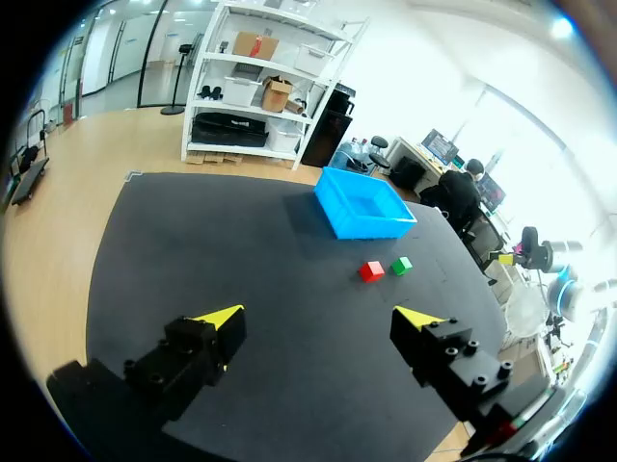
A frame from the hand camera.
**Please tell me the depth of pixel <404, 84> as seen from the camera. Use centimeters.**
About 186.7 centimeters.

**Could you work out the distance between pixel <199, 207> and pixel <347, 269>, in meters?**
About 0.299 meters.

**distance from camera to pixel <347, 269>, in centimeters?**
About 37.2 centimeters.

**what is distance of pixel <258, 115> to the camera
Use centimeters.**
About 168.6 centimeters.

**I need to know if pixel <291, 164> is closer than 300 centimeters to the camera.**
Yes.

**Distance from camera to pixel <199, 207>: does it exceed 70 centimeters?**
No.

